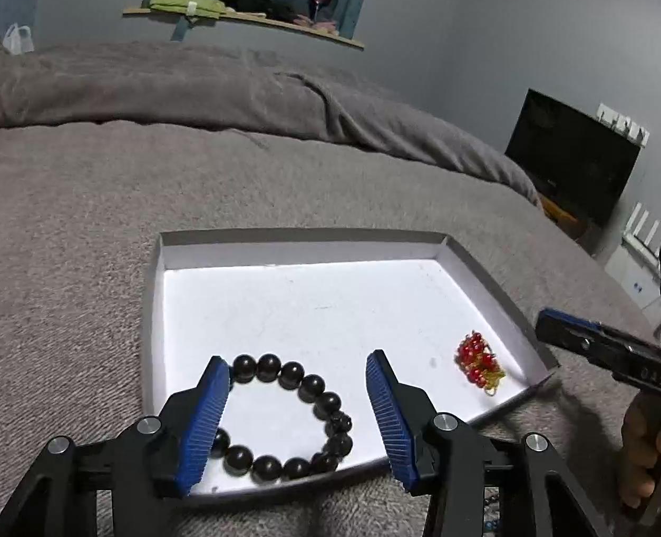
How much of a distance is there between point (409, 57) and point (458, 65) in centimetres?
37.7

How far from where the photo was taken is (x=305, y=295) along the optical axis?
0.844 feet

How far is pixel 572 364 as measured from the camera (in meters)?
0.272

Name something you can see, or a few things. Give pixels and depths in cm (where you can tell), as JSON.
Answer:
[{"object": "white tray", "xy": [300, 249], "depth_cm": 27.8}, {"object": "dark bead bracelet", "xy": [287, 416]}, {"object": "bed", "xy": [36, 227], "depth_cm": 21.7}]

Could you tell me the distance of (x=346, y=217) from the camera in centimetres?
38.4

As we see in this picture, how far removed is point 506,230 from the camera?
537 millimetres

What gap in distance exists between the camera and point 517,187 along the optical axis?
2.796ft

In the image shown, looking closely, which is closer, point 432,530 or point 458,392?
point 432,530

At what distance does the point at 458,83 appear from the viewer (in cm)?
197.8

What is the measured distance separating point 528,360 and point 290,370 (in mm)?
213

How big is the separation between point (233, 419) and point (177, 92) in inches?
23.48

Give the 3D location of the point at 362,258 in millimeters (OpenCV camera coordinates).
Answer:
(31, -10, 312)

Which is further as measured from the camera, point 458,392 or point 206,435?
point 458,392

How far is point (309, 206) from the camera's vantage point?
1.264ft

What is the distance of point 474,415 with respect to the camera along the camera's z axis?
202 millimetres

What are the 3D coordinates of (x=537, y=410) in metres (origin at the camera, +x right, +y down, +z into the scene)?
(0.177, 0.116, 0.213)

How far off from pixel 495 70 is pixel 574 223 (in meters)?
1.182

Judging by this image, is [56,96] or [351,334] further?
[56,96]
